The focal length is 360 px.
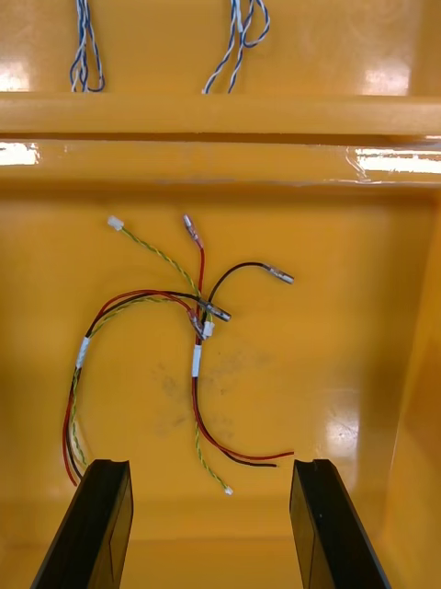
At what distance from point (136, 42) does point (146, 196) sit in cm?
8.0

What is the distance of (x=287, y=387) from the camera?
0.253 m

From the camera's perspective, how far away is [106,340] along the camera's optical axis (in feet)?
0.777

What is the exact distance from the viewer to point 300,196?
218 millimetres

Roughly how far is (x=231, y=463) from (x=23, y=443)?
15.0cm

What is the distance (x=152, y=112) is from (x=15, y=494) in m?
0.281

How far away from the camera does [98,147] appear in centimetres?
14.7

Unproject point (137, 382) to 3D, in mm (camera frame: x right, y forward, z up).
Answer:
(-51, 246, -60)

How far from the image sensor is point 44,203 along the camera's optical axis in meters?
0.212

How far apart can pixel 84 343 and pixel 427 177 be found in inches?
8.31

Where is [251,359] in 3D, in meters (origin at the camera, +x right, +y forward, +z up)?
(0.026, 0.245, -0.044)

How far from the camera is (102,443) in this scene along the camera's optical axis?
25.8cm

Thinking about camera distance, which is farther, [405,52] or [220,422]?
[220,422]

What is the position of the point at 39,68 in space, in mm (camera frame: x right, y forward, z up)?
(-93, 194, 122)

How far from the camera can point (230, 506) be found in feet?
0.914

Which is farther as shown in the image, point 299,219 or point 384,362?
point 384,362

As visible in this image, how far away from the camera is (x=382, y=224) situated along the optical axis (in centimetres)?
22.5

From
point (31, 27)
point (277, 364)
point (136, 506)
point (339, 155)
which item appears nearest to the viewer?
point (339, 155)

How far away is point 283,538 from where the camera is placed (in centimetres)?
28.8

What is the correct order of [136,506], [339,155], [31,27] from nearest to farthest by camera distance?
[339,155], [31,27], [136,506]

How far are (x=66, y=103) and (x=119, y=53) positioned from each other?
0.075 meters

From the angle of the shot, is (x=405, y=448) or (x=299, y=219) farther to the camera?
(x=405, y=448)

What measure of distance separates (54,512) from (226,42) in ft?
1.104
